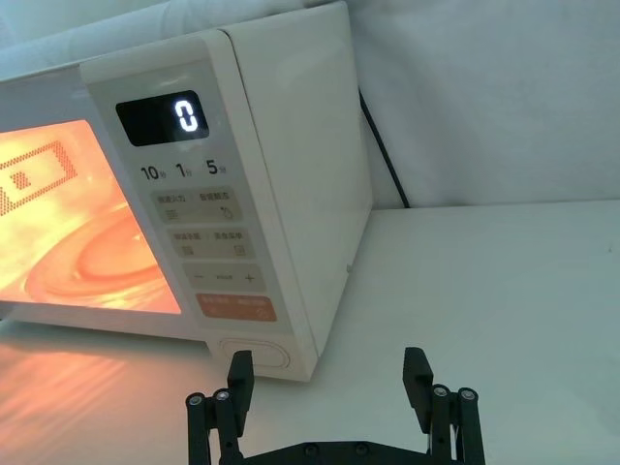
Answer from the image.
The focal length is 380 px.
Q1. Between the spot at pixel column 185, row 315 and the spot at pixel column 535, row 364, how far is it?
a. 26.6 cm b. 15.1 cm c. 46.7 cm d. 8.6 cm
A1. a.

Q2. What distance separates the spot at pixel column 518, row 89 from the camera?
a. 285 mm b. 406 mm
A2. b.

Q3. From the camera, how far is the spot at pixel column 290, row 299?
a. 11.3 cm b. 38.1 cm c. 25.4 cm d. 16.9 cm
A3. c.

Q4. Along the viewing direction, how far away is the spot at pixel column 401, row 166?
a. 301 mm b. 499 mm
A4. b.

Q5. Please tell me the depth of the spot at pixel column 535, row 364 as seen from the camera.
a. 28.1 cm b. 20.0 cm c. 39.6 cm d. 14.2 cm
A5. a.

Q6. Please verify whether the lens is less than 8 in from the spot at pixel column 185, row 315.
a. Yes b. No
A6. b.

